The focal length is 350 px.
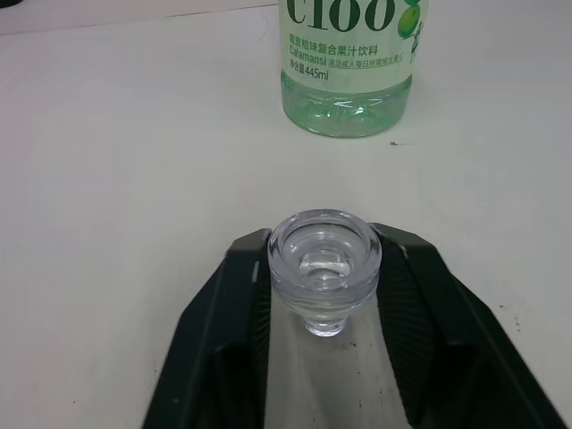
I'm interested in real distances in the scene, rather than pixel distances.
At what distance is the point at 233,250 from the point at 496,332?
0.054m

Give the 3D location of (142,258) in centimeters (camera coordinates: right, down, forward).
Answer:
(-4.9, 1.6, 11.9)

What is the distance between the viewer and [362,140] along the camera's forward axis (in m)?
0.161

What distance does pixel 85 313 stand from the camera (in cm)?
10.5

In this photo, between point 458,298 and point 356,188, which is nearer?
point 458,298

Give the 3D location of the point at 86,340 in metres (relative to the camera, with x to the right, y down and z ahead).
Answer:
(-0.058, 0.037, 0.100)

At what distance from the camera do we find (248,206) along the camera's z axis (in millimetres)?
135

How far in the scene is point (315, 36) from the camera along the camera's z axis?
0.138 metres

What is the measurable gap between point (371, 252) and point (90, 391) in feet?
0.267

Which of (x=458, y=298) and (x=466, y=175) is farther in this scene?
(x=466, y=175)

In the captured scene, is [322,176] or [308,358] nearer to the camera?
[308,358]

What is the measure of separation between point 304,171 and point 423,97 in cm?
8.3

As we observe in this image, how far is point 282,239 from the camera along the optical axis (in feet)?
0.300

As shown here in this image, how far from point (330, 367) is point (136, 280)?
6.6cm

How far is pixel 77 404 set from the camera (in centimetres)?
8.9

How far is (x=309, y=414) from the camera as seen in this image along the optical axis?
0.087 m

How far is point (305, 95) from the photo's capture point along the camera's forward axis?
0.157 metres

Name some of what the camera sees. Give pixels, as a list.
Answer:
- small clear stopper (323, 265)
